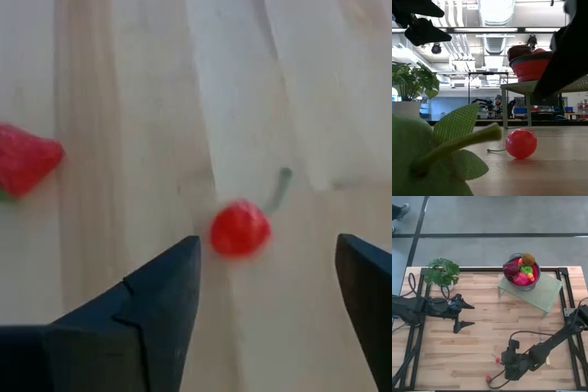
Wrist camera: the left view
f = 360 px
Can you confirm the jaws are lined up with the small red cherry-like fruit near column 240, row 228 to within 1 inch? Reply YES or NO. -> YES
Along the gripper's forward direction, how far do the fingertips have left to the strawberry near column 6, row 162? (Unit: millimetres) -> Approx. 46 millimetres.
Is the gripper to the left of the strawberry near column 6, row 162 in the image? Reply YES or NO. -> NO
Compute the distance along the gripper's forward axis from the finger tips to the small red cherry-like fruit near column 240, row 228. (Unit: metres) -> About 0.035 metres.
